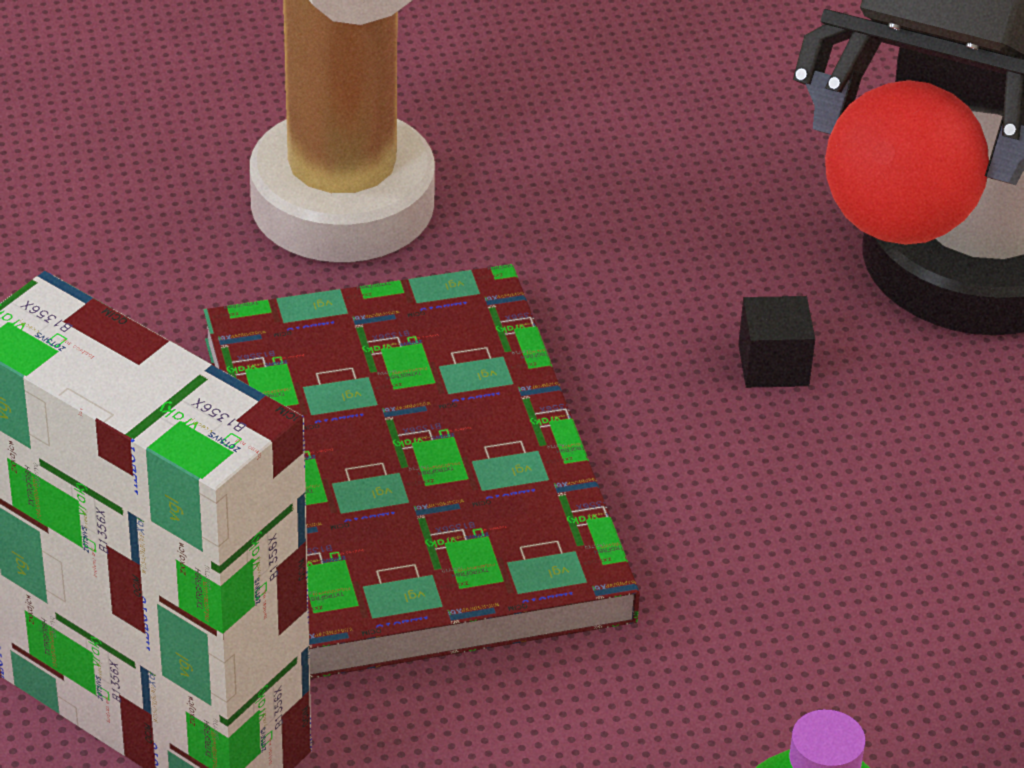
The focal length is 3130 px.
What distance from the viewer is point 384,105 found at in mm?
1689

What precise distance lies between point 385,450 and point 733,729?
0.236m

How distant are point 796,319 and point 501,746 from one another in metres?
0.311

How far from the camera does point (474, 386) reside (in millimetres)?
1624

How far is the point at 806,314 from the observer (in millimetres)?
1655

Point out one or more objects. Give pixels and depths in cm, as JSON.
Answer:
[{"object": "block", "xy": [776, 341], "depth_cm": 164.0}]

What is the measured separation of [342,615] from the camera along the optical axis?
4.936 ft

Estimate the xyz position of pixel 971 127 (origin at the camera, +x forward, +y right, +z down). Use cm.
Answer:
(125.2, 18.4, -10.3)

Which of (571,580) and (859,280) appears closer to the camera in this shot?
(571,580)

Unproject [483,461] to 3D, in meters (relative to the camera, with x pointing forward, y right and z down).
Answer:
(1.584, -0.014, 0.039)

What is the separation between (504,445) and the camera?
5.226 feet

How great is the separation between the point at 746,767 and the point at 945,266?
0.347 meters

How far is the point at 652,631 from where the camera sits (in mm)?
1533

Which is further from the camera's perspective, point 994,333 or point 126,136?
point 126,136

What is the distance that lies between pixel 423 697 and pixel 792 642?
184 millimetres

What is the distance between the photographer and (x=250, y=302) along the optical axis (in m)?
1.667

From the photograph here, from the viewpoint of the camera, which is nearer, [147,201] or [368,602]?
[368,602]

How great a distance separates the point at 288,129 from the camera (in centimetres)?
171.5
